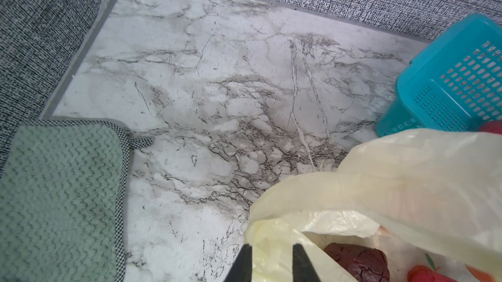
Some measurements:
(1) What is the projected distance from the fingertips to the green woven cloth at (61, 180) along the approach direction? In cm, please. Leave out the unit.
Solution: 12.1
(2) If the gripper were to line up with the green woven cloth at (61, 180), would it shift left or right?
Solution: left
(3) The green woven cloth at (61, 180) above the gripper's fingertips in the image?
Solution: yes
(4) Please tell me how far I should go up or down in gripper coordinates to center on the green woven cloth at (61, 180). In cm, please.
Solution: 4.5 down
